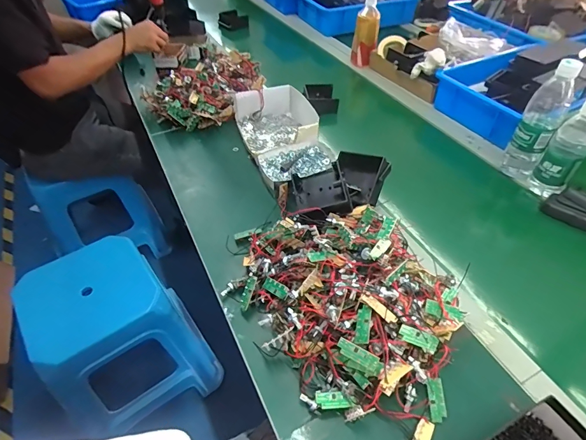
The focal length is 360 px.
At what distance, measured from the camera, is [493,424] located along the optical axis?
0.42m

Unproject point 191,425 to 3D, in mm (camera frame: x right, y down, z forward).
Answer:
(-318, 643, 1118)

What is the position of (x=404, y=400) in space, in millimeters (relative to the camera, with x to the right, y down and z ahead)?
(134, 217, 431)

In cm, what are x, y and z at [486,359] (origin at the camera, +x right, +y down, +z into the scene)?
(26.1, 18.8, 48.2)

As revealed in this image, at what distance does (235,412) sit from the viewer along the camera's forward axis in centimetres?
118.3

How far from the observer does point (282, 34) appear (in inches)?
56.55

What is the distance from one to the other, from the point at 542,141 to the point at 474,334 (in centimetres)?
42.0

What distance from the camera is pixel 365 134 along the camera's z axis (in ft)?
3.98

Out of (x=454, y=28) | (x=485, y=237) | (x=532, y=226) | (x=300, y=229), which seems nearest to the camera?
(x=300, y=229)

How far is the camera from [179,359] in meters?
1.01

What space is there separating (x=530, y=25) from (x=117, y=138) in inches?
52.15

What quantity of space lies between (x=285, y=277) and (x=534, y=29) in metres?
1.15

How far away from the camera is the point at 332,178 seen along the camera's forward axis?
2.099 ft

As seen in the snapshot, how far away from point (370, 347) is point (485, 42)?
101.1 cm

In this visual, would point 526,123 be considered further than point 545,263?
No

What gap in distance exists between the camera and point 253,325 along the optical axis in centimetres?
51.6

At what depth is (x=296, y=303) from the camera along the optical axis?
1.601 feet

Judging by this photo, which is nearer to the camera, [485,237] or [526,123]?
[526,123]

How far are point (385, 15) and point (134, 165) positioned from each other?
110.1 centimetres

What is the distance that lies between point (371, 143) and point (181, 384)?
0.96m

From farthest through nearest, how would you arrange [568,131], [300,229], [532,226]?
[532,226], [568,131], [300,229]

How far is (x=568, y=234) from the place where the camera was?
0.72m

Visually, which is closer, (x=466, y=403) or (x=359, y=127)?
(x=466, y=403)
